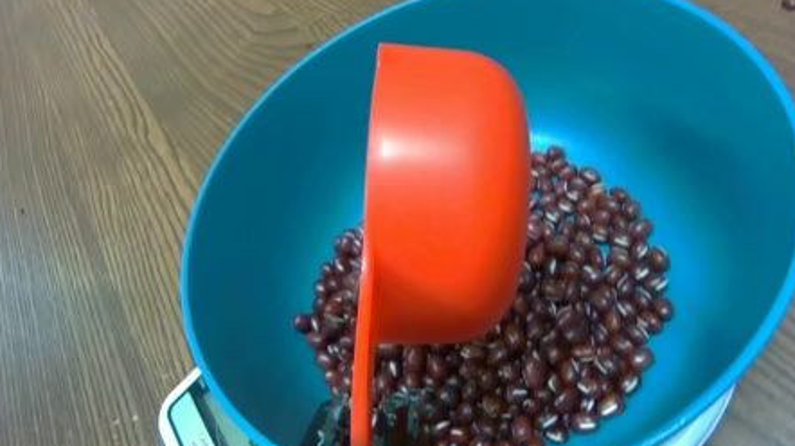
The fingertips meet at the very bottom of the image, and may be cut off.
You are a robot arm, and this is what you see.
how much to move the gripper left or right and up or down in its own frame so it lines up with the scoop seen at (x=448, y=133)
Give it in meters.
right: 0.012 m and up: 0.044 m
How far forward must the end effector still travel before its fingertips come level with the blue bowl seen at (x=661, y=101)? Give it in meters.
0.111 m
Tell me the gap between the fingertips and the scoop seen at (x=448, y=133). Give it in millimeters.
50 mm
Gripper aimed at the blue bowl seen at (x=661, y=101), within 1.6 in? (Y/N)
N
